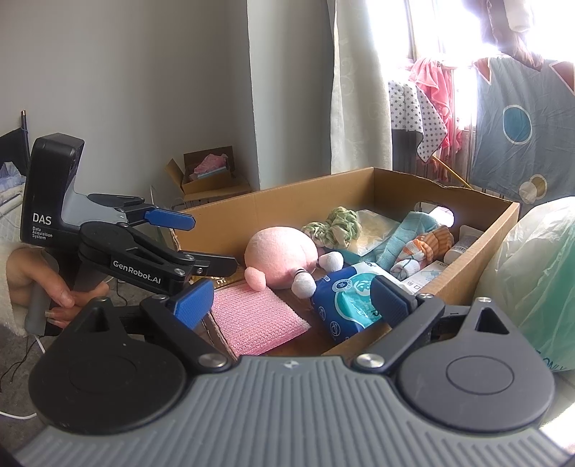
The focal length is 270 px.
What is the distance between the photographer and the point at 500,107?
113.1 cm

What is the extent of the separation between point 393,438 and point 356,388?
0.015 meters

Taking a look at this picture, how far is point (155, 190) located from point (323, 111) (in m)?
1.164

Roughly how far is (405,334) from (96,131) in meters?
1.817

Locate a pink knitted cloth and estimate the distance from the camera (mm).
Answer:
(254,320), 289 mm

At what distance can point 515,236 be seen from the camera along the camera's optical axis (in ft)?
0.587

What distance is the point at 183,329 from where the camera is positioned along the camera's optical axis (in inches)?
2.76

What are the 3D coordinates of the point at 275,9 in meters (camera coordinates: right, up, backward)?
(-0.081, 0.781, -0.731)

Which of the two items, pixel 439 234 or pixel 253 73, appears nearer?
pixel 439 234

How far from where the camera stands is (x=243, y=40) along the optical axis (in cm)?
81.3

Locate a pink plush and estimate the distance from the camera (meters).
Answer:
(279, 255), 0.356 meters

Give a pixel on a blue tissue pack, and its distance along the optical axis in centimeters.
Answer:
(344, 298), 26.6 centimeters

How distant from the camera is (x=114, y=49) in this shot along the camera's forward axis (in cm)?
104.2

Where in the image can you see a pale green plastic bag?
(532, 273)

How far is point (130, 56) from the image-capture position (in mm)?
1104

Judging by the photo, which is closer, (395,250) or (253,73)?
(395,250)

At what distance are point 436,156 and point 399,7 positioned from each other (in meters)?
1.252

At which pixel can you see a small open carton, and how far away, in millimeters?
(208,176), 1050 millimeters

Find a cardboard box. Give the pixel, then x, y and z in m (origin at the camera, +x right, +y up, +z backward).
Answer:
[287, 204], at (-0.017, 0.033, -0.419)

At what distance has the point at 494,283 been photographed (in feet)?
0.589

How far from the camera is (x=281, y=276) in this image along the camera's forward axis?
0.351 m

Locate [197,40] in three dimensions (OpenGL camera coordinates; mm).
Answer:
(-583, 1064, -1189)

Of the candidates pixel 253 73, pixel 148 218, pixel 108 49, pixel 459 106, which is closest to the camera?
pixel 148 218
